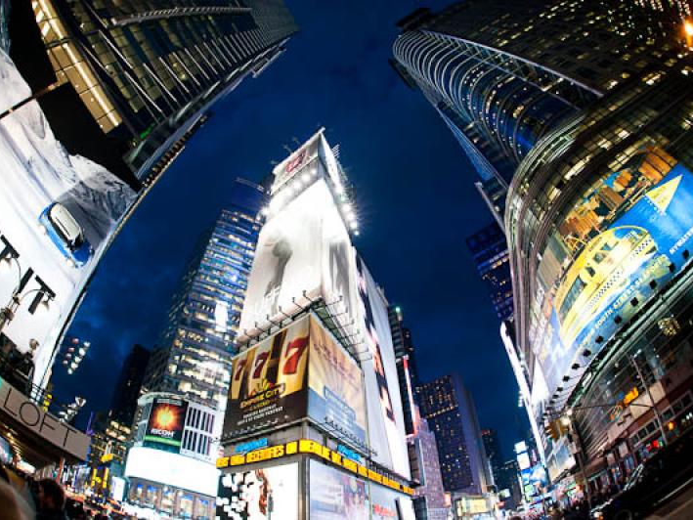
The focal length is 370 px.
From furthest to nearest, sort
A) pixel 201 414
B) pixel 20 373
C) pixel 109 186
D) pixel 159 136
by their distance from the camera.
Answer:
pixel 201 414 → pixel 159 136 → pixel 109 186 → pixel 20 373

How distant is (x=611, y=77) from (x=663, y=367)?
3996cm

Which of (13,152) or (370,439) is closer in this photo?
(13,152)

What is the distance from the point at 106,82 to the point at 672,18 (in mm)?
78827

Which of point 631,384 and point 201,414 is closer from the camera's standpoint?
point 631,384

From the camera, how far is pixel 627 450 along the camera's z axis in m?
35.3

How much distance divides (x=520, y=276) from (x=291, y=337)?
40.3m

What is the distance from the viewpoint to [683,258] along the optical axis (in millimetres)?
29993

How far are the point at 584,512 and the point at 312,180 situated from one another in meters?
45.5

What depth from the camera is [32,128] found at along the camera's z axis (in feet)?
81.4

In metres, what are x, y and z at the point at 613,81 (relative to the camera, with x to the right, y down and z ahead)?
(35.55, -23.78, 49.58)

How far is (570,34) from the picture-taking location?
65.3 metres

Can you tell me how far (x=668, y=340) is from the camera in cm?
3033

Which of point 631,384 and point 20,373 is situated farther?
point 631,384

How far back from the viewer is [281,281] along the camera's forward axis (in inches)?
1643

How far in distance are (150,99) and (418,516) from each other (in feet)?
279

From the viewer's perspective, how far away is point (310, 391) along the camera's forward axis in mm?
28422

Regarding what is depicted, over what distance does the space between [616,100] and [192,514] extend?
293ft

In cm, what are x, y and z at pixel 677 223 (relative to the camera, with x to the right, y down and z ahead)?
(2766, -305, 3113)

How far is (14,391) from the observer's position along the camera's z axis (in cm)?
1856

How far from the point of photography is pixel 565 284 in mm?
39589

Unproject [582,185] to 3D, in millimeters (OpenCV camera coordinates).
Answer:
(24816, -7870, 39150)

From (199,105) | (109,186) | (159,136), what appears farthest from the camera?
(199,105)
